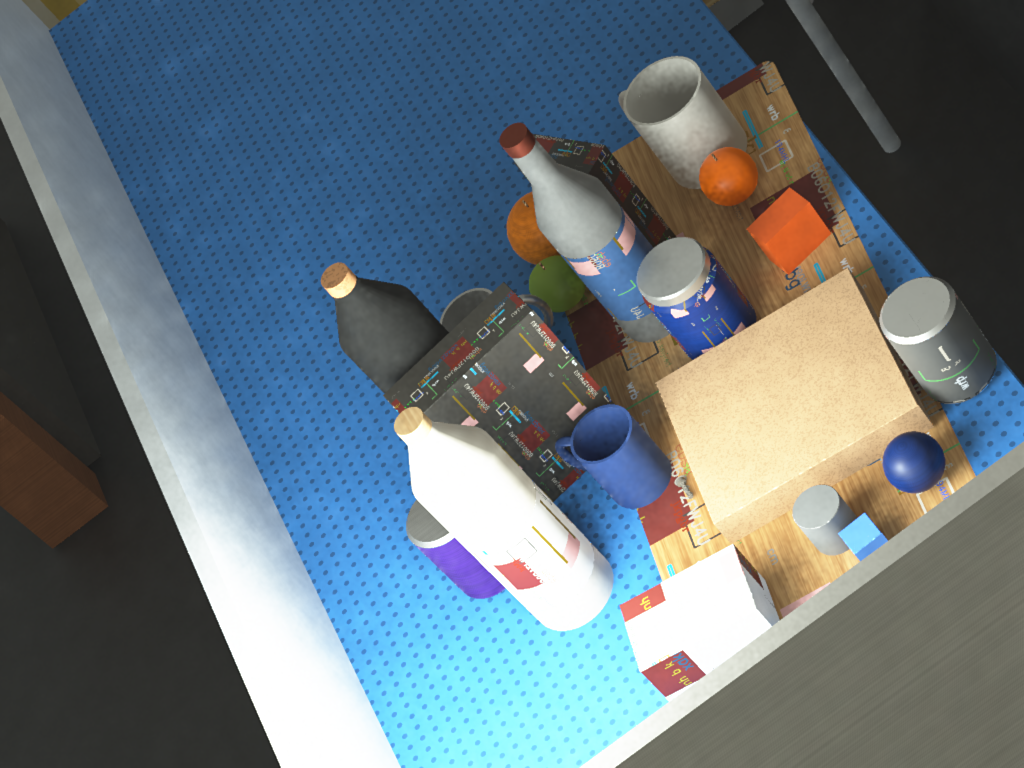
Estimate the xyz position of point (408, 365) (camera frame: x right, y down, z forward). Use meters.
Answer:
(-0.100, -0.018, 2.627)

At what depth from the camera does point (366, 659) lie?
2723 millimetres

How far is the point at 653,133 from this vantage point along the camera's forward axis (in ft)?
9.157

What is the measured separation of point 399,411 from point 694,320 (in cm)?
30.3

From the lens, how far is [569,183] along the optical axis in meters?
2.620

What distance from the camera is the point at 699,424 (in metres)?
2.619

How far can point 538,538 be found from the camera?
2516 millimetres

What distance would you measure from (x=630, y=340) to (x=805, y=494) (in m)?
0.357

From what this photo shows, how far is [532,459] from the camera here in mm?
2669

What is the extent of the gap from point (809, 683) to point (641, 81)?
0.914 metres

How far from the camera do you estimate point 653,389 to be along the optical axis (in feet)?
8.956

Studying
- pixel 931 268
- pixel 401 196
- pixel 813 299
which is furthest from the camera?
pixel 931 268

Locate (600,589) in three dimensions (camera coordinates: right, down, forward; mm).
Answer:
(84, 196, 2597)

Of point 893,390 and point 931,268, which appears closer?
point 893,390

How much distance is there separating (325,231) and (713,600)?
2.828ft

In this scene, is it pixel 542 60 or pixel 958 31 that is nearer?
pixel 542 60

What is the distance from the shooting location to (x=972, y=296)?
12.536 ft
